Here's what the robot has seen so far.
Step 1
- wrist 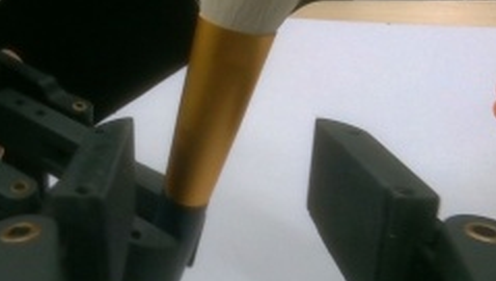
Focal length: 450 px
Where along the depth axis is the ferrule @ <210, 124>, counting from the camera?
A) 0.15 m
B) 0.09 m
B)
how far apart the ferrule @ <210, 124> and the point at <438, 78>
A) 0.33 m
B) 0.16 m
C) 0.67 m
A)
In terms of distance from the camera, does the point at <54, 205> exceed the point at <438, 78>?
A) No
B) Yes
A)
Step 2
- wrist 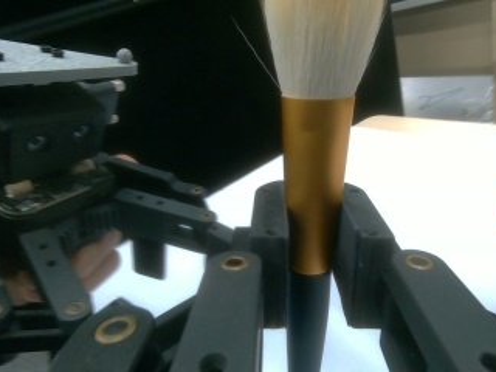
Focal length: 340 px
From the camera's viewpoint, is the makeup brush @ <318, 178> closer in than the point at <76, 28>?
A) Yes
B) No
A)
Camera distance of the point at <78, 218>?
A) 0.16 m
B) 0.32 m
A)
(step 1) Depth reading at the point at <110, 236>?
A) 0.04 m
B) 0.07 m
B)
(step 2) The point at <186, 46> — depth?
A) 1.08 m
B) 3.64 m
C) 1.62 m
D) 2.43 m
A)
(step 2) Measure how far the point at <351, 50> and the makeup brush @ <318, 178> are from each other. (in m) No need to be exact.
0.03 m
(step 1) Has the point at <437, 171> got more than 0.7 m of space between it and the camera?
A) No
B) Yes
A)
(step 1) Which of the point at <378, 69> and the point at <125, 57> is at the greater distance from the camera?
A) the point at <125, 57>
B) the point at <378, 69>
A)
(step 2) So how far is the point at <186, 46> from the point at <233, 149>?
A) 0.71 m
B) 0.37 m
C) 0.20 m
B)
